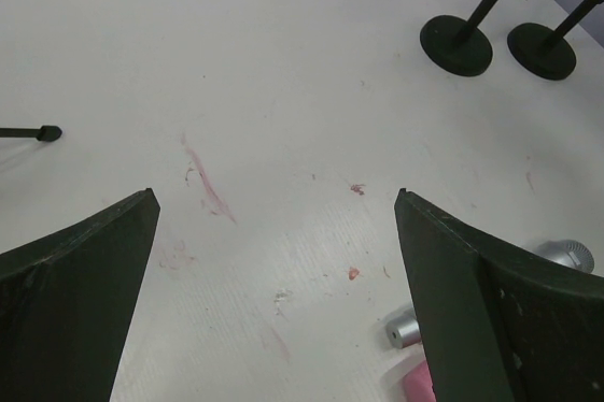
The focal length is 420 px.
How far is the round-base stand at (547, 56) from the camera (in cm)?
62.7
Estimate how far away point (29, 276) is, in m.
0.078
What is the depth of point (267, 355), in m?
0.352
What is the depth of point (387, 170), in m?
0.478
